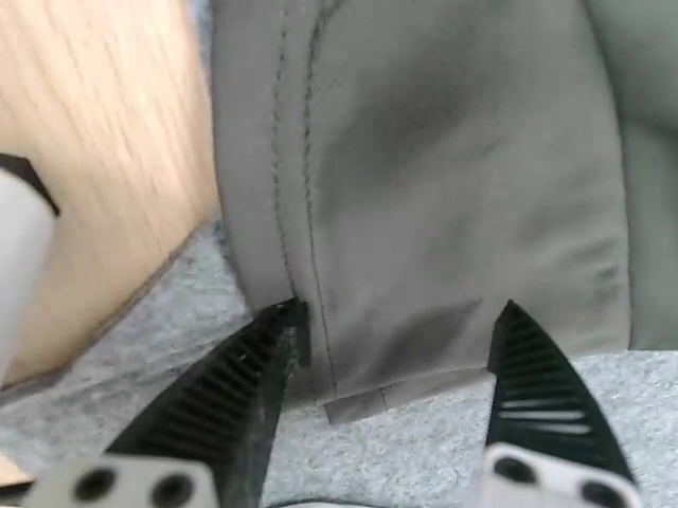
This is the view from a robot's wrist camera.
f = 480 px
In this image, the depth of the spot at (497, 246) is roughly 5.1 inches.
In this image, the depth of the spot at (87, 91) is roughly 3.3 inches.
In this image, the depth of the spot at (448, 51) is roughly 3.9 inches.
